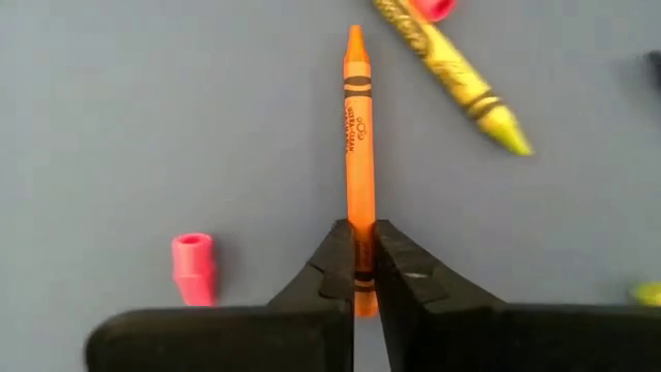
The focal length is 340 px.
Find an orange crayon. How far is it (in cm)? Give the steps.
Pixel: (358, 128)
Opposite edges: (355, 25), (365, 316)
Size in the image = sqrt((365 - 355)^2 + (316 - 25)^2) = 291 px
Actual size ≈ 8.7 cm
Depth = focal length * actual size / size in the image = 340 * 8.7 / 291 = 10.2 cm
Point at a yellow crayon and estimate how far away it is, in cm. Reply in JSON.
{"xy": [430, 44], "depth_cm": 9.6}
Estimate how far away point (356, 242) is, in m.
0.100
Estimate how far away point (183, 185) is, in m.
0.110
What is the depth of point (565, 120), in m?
0.100
